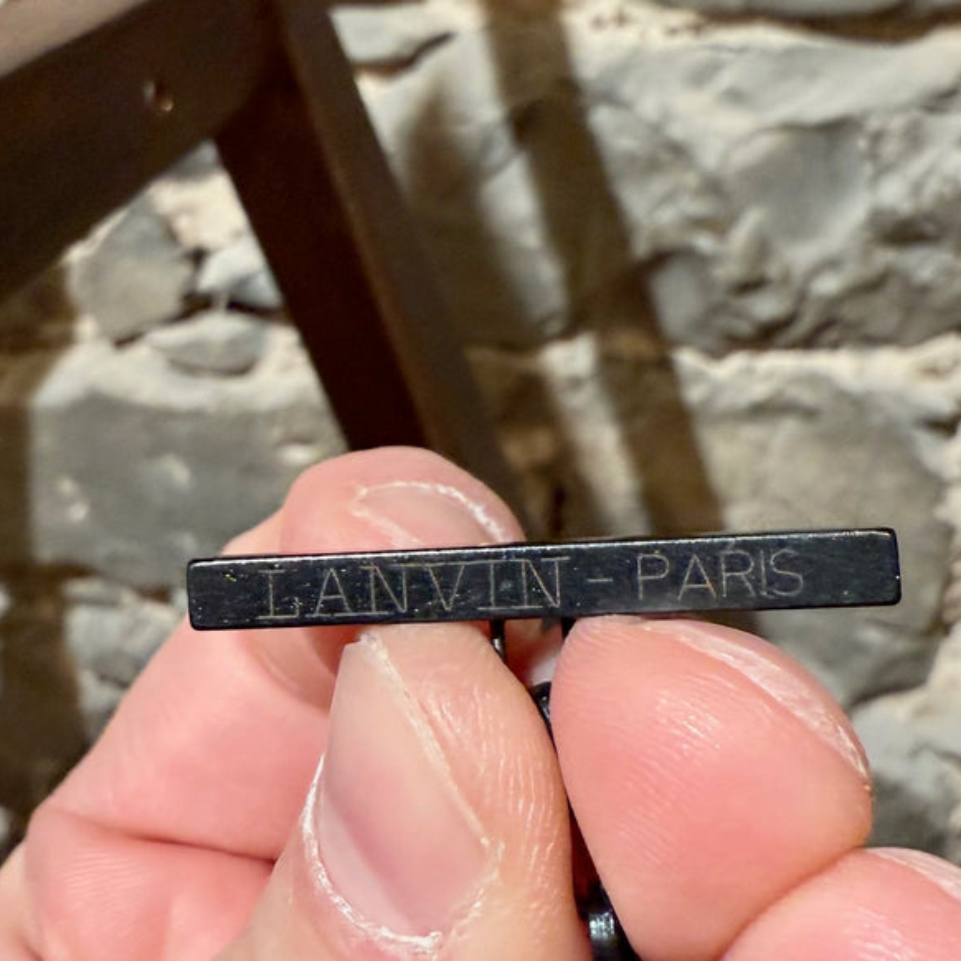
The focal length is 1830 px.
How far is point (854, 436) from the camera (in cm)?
14.1
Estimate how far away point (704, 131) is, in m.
0.135
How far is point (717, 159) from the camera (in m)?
0.135
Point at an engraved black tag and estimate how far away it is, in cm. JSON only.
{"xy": [550, 578], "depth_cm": 9.4}
